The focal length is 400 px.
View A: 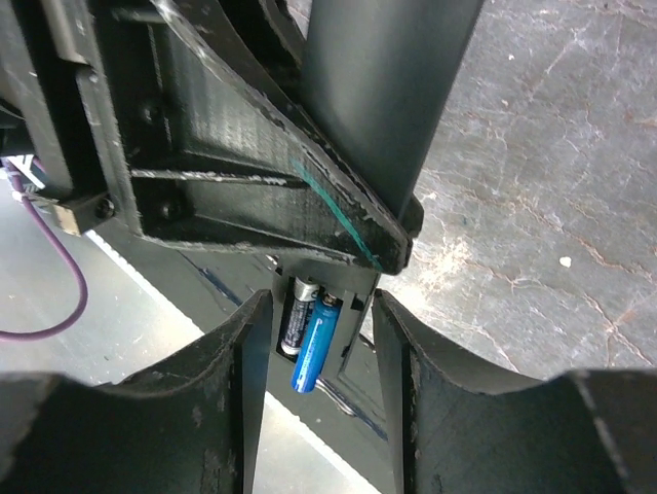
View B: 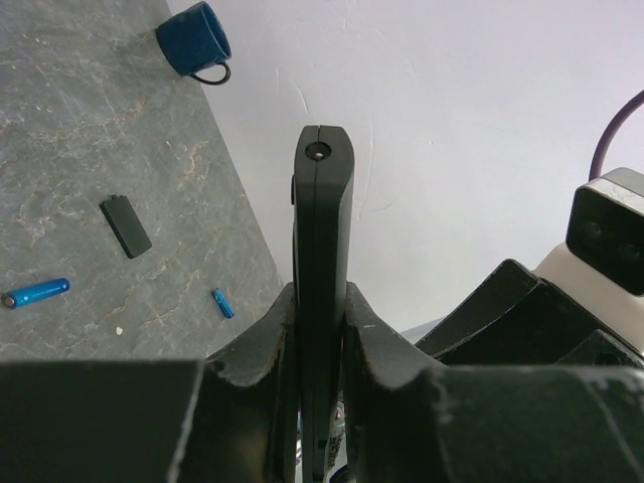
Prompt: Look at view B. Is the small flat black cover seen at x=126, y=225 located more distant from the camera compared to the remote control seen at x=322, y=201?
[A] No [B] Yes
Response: [B] Yes

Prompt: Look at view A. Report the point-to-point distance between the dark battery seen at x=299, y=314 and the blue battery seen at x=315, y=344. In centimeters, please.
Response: 1.3 centimeters

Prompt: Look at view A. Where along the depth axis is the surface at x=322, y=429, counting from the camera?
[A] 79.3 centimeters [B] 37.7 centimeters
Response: [B] 37.7 centimeters

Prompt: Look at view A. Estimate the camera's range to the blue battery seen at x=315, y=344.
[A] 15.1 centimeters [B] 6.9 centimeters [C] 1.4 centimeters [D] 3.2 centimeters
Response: [A] 15.1 centimeters

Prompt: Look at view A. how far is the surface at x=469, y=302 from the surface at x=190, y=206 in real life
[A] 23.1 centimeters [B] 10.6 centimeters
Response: [A] 23.1 centimeters

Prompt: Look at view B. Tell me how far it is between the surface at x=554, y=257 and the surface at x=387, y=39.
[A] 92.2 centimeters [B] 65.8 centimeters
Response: [B] 65.8 centimeters

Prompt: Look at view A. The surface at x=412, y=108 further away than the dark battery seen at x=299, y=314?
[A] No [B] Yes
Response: [A] No

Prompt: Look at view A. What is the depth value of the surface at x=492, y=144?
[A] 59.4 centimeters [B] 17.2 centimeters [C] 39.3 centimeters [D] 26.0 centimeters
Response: [D] 26.0 centimeters

